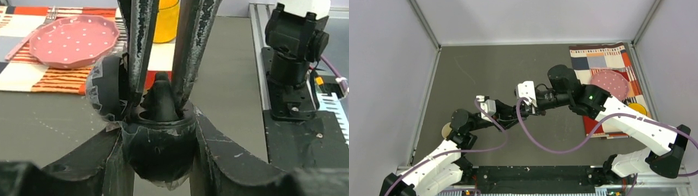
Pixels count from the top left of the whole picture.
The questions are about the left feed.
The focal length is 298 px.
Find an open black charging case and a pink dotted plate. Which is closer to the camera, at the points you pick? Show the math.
Open black charging case: pixel (156, 163), depth ≈ 9.2 cm
Pink dotted plate: pixel (74, 39), depth ≈ 66.9 cm
Depths: 9.2 < 66.9
Closer to the camera: open black charging case
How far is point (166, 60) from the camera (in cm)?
60.7
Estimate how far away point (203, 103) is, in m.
0.515
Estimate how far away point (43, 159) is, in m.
0.437
